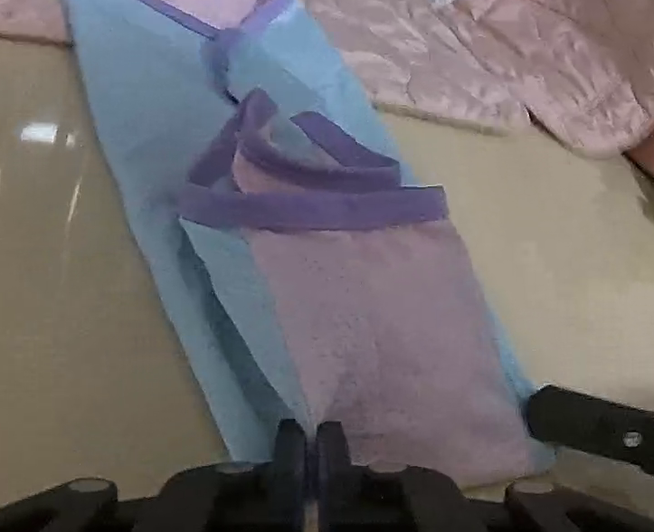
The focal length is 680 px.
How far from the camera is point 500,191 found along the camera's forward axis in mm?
395

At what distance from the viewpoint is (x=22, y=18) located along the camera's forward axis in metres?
0.276

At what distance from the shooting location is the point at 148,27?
0.311 metres

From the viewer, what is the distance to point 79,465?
0.501 feet

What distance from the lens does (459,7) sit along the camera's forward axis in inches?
27.06

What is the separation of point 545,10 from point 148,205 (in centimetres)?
58.7

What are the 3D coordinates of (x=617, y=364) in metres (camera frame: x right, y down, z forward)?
(0.148, 0.050, 0.321)

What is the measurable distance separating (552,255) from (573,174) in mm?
148

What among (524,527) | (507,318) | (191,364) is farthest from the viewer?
(507,318)

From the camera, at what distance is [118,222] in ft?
0.734

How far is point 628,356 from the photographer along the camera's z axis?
330 millimetres

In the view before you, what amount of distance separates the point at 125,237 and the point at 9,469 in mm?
95

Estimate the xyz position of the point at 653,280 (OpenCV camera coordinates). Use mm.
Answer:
(223, 10, 424)

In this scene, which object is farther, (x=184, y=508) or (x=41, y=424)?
(x=41, y=424)

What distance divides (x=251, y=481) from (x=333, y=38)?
0.374m

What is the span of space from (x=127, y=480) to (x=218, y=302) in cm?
7.0

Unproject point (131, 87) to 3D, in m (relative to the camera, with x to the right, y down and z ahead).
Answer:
(-0.083, -0.077, 0.275)

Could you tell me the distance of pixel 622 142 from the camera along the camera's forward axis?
1.873 feet

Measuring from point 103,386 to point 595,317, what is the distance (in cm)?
26.5

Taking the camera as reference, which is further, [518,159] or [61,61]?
[518,159]

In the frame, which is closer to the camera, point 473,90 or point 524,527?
point 524,527

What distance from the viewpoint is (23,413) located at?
156mm

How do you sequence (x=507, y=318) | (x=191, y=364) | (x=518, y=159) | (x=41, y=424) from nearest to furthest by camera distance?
1. (x=41, y=424)
2. (x=191, y=364)
3. (x=507, y=318)
4. (x=518, y=159)
